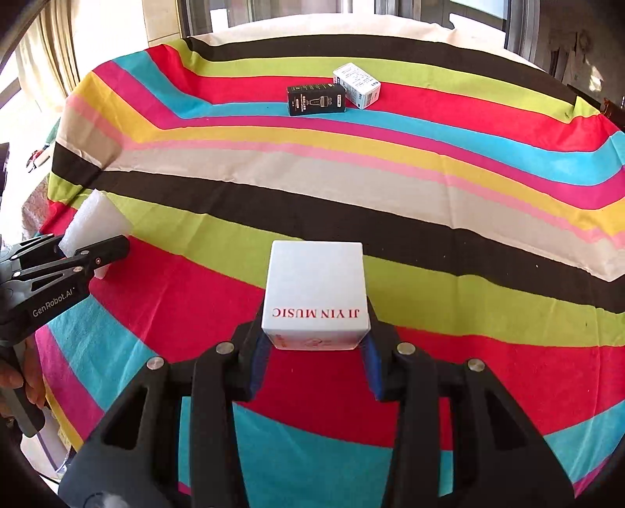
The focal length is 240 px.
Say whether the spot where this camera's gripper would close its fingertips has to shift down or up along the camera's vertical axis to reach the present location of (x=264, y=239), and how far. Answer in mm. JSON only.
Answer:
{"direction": "up", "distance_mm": 40}

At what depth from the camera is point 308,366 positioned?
4.34 inches

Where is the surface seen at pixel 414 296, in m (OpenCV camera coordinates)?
(0.058, 0.031, 0.133)

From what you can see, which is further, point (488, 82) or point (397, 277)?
point (488, 82)

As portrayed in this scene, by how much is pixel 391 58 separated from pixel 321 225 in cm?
31.6

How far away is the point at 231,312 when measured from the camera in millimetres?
129

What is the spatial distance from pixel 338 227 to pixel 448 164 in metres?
0.162

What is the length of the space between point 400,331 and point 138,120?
0.482 m

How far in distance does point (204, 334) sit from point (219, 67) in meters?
0.492

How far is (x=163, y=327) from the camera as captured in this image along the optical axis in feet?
0.397

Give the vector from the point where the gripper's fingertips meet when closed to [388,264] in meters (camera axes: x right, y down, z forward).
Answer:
(0.045, -0.023, 0.019)

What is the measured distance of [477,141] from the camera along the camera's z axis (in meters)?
0.269

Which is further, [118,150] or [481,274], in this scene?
[118,150]

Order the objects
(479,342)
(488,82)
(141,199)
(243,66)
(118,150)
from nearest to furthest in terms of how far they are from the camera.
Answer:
(479,342)
(141,199)
(488,82)
(118,150)
(243,66)

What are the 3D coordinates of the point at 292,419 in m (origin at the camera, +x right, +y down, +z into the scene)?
(-0.012, 0.084, 0.092)

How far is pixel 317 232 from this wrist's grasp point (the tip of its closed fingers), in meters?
0.058

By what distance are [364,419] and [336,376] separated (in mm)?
27

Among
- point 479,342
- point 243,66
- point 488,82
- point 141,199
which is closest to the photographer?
point 479,342

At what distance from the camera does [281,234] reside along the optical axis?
0.166 m

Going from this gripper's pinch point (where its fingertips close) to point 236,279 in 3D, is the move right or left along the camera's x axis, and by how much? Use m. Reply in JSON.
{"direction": "left", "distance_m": 0.051}

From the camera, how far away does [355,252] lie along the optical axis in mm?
103

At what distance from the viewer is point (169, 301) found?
0.434ft

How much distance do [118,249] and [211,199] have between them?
0.093 meters

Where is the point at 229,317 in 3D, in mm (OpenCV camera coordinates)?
(-50, 42, 127)

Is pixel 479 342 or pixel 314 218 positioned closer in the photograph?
pixel 479 342

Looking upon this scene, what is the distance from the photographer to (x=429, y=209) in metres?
0.181

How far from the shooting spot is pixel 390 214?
17.7cm
